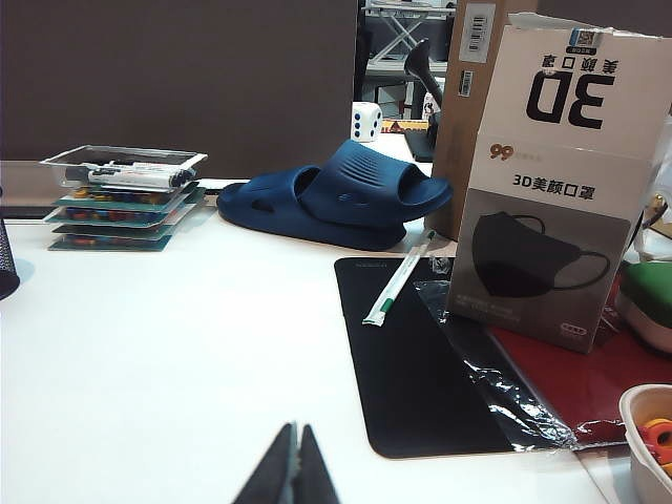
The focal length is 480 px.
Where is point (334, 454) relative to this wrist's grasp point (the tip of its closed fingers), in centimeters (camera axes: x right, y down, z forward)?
(0.4, 9.3, 21.0)

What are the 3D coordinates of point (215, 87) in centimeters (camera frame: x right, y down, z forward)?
(-18.6, -24.0, 70.6)

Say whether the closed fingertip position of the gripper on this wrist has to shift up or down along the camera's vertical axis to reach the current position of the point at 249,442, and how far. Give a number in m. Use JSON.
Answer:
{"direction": "down", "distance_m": 0.087}

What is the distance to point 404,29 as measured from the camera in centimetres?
368.3

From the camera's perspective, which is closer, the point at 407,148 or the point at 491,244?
the point at 491,244

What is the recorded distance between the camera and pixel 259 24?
2.214 feet

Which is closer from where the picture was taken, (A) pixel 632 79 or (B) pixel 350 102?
(A) pixel 632 79

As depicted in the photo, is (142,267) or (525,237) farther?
(142,267)

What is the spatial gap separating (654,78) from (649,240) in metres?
0.389

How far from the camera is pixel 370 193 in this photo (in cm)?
56.2

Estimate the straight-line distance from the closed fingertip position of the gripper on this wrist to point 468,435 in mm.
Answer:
259

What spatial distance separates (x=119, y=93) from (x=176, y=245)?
0.279m

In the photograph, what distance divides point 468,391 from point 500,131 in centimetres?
20.0

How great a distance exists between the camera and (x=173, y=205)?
60.7 centimetres

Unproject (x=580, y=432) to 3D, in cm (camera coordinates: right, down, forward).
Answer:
(16.1, 12.3, 32.4)

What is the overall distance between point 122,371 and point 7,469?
9.9 cm

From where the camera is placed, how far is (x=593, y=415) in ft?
1.117

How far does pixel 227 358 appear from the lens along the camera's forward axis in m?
0.388

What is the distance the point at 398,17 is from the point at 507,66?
3.688 meters

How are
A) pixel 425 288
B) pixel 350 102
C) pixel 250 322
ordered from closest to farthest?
pixel 250 322 < pixel 425 288 < pixel 350 102

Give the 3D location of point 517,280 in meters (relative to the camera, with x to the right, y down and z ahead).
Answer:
(0.147, 0.026, 0.403)

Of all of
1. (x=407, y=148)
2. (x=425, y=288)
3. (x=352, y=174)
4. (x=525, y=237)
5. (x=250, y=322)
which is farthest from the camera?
(x=407, y=148)

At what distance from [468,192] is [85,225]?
452 millimetres

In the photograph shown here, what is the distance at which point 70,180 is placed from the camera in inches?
23.22

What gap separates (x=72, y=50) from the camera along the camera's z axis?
66.8 centimetres

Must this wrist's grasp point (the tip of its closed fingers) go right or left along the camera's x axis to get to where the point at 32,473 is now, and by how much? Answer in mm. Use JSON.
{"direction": "left", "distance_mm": 175}

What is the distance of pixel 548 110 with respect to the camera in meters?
0.350
